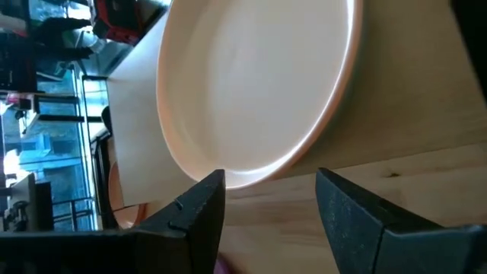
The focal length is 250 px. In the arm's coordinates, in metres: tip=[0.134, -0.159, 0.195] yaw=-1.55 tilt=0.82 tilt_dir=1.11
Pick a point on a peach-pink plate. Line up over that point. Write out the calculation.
Peach-pink plate: pixel (257, 55)
Where the gripper would land: (331, 166)
Offset right in the image ≈ -0.058 m
Offset up in the image ≈ 0.079 m
Image right, in the arm's axes = (cos(yaw), sin(yaw)) = (cos(-1.55), sin(-1.55)) = (0.021, -1.000)
Image up, in the arm's axes = (-sin(yaw), cos(yaw)) = (1.000, 0.021)
Move = offset right * image right + offset up * image up = -0.058 * (0.021, -1.000) + 0.079 * (1.000, 0.021) = (0.078, 0.060) m
Goal = tip + move = (0.134, -0.159) + (0.078, 0.060) = (0.212, -0.099) m
Length of the move = sqrt(0.078^2 + 0.060^2) = 0.098 m
Lined up before the move (within 0.02 m)? 0.098 >= 0.02, so no
